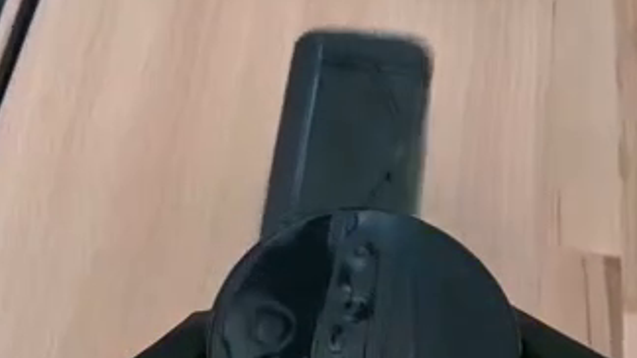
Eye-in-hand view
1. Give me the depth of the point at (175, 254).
210 millimeters.
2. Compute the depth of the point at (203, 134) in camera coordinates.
228 millimeters.
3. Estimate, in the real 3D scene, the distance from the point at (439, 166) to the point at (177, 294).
98 millimeters.
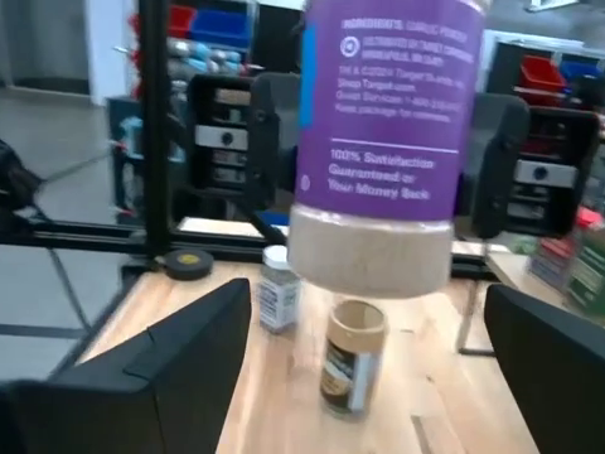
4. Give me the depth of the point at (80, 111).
5550 millimeters.
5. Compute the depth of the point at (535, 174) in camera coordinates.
172 millimeters.
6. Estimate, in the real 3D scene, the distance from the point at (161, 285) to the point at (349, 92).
601 millimeters.
